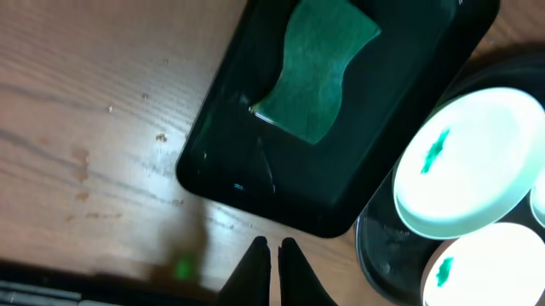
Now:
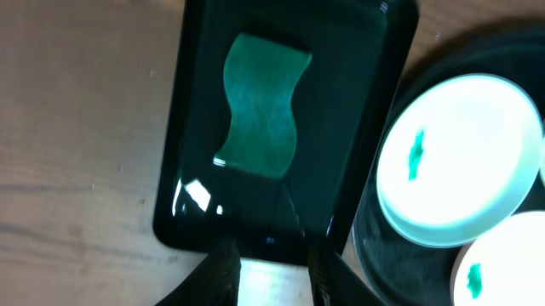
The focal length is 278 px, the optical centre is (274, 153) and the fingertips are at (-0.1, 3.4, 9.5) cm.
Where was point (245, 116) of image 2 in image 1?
[298, 74]
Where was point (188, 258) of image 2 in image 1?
[193, 205]
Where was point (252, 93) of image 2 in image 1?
[313, 52]
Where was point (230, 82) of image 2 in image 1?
[293, 33]
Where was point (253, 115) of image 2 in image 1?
[308, 74]
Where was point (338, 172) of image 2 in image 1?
[363, 151]
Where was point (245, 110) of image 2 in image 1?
[300, 67]
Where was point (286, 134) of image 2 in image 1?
[332, 102]
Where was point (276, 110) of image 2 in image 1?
[331, 75]
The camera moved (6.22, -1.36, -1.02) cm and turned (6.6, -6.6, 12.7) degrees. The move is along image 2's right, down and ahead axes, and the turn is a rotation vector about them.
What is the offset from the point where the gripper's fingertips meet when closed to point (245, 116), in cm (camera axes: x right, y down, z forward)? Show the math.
In image 1: (298, 74)
Lens distortion: small
Without the rotation = (298, 74) rotated by (-6.6, 6.6, -12.7) degrees = (315, 100)
Disparity in x = 315 - 245 = 70 px
Pixels from centre = 315 - 274 = 41 px
Depth = (focal length × move right - pixels from centre × move ahead) / disparity = (278 × 6.22 - 41 × (-1.02)) / 70 = (1729.16 - (-41.82)) / 70 = 1770.98 / 70 = 25.3 cm
Right of the camera = (x - centre x) × depth / focal length = (245 - 274) × 25.3 / 278 = -2.6 cm
Down from the camera = (y - centre y) × depth / focal length = (116 - 153) × 25.3 / 278 = -3.4 cm
From the fingertips = (right, down, depth) - fingertips = (-2.6, -3.4, 25.3) - (-0.1, 3.4, 9.5) = (-2.5, -6.8, 15.8) cm
Is that point where the fingertips would close? no
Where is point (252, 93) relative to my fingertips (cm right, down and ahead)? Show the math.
In image 1: (313, 52)
Lens distortion: small
Without the rotation = (313, 52) rotated by (-6.6, 6.6, -12.7) degrees = (325, 76)
Disparity in x = 325 - 252 = 73 px
Pixels from centre = 325 - 274 = 51 px
Depth = (focal length × move right - pixels from centre × move ahead) / disparity = (278 × 6.22 - 51 × (-1.02)) / 73 = (1729.16 - (-52.02)) / 73 = 1781.18 / 73 = 24.4 cm
Right of the camera = (x - centre x) × depth / focal length = (252 - 274) × 24.4 / 278 = -1.9 cm
Down from the camera = (y - centre y) × depth / focal length = (93 - 153) × 24.4 / 278 = -5.3 cm
From the fingertips = (right, down, depth) - fingertips = (-1.9, -5.3, 24.4) - (-0.1, 3.4, 9.5) = (-1.8, -8.7, 14.9) cm
Is that point where the fingertips would close? no
